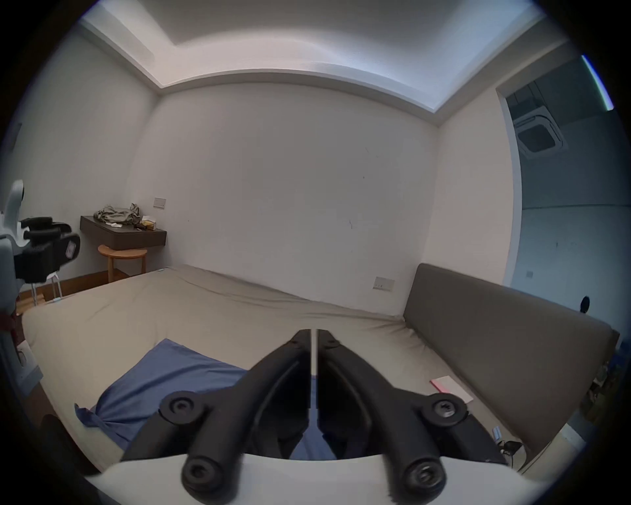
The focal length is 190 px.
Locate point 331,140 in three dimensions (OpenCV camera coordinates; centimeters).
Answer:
(12.9, -91.3, 134.1)

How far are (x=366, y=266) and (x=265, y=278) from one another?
0.817m

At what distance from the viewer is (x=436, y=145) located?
134.4 cm

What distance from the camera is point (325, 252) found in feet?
4.692

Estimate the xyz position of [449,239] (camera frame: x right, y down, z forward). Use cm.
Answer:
(97.1, -9.9, 112.6)

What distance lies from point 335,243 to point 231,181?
990 mm

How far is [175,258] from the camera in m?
1.425

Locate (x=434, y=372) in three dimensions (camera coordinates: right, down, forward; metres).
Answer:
(0.615, 0.614, 0.704)

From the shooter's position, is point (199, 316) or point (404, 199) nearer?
point (199, 316)

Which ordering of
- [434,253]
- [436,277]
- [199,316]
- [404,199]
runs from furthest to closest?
1. [404,199]
2. [434,253]
3. [436,277]
4. [199,316]

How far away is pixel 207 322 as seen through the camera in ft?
2.503

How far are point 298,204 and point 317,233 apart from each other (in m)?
0.274

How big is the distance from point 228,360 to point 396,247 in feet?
4.543

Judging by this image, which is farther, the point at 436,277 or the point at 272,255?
the point at 272,255

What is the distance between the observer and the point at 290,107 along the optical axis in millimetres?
1300

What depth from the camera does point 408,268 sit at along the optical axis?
1452mm

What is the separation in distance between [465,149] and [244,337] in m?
1.889

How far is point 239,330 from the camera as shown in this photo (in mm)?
789

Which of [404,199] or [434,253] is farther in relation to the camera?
[404,199]

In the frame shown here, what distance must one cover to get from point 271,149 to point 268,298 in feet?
3.825

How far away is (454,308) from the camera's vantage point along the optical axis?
0.869 meters

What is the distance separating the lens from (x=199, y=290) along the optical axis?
104.0 centimetres

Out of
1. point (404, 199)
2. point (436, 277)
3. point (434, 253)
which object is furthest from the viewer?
point (404, 199)
